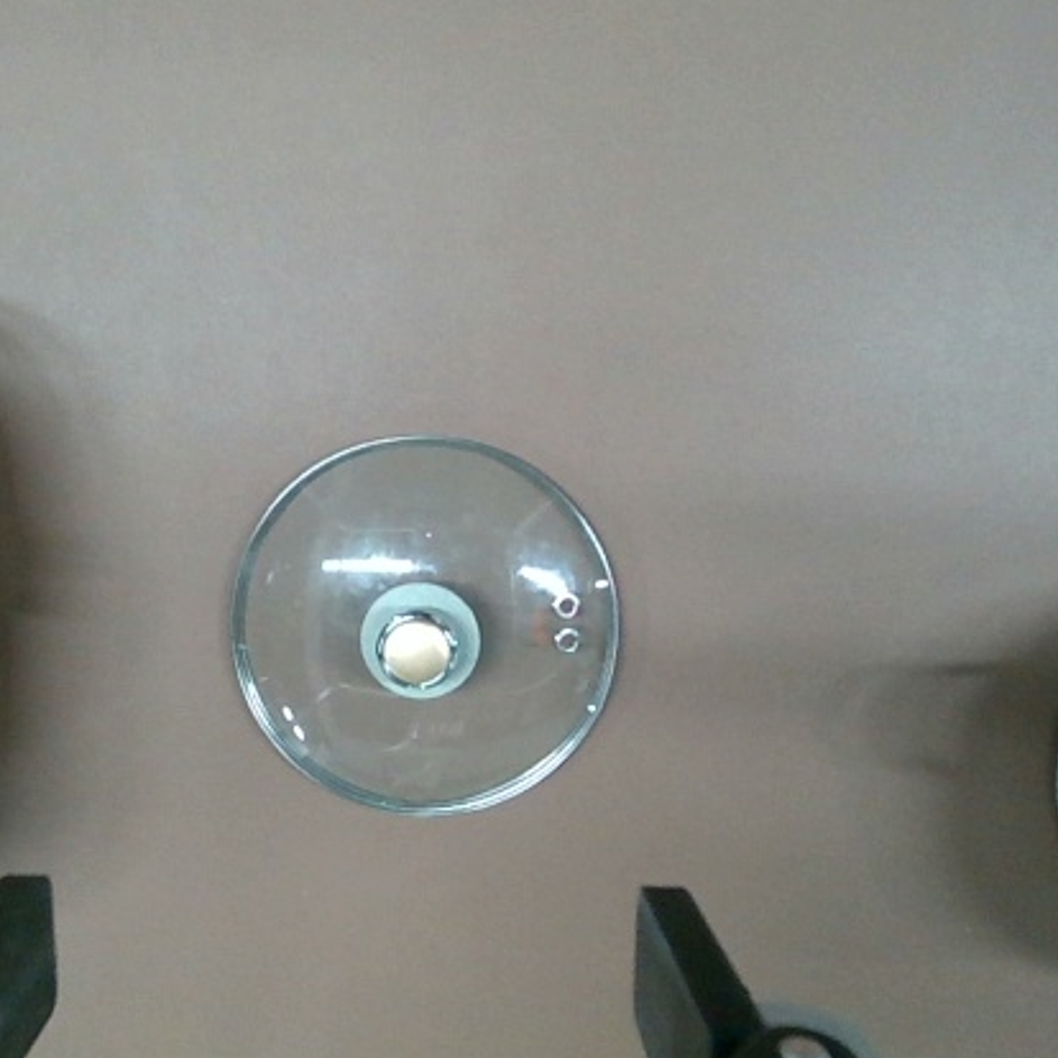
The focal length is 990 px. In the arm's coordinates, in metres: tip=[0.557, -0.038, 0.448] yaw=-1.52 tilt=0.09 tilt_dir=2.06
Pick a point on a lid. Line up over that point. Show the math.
Lid: at (425, 624)
Going straight down, the gripper lands at: (452, 574)
Error right in the image ≈ -0.013 m
Error up in the image ≈ -0.021 m
Image right, in the arm's axes = (cos(yaw), sin(yaw)) = (cos(-1.52), sin(-1.52)) = (0.051, -0.999)
Image up, in the arm's axes = (-sin(yaw), cos(yaw)) = (0.999, 0.051)
Move = error right × image right + error up × image up = -0.013 × (0.051, -0.999) + (-0.021) × (0.999, 0.051) = (-0.022, 0.012) m
New position = tip + move = (0.557, -0.038) + (-0.022, 0.012) = (0.535, -0.026) m
Length of the move = √((-0.022)² + 0.012²) = 0.025 m
Lined up already (within 0.02 m)? 0.025 ≥ 0.02, so no
